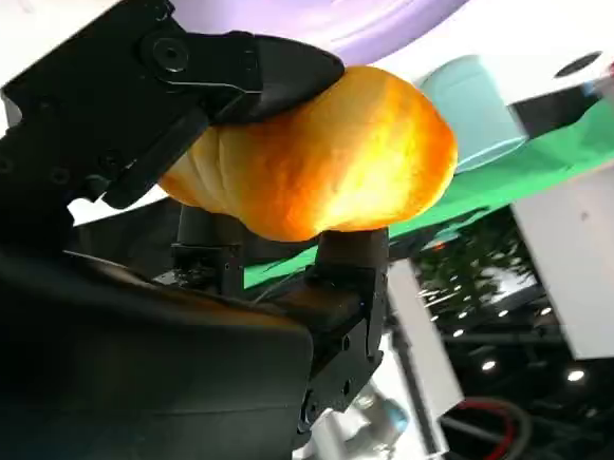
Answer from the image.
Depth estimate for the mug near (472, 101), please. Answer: That's 39.0 cm.
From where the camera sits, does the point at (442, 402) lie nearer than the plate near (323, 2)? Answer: No.
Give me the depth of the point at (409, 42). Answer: It's 27.8 cm away.
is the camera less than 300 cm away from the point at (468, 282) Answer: No.
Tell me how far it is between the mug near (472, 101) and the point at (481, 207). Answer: They're about 66.5 cm apart.
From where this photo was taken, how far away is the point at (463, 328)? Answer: Looks like 477.0 cm.
